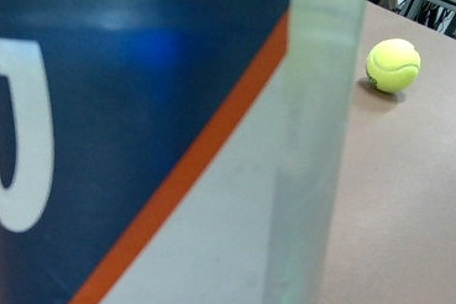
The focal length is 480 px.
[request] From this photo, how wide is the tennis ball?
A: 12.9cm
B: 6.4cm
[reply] B
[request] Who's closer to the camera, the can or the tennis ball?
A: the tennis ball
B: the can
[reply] B
